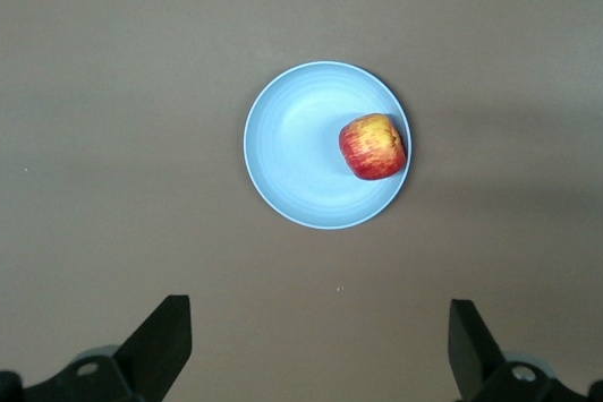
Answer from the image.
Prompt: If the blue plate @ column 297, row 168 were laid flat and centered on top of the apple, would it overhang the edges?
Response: Yes

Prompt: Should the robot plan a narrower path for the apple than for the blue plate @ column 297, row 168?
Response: Yes

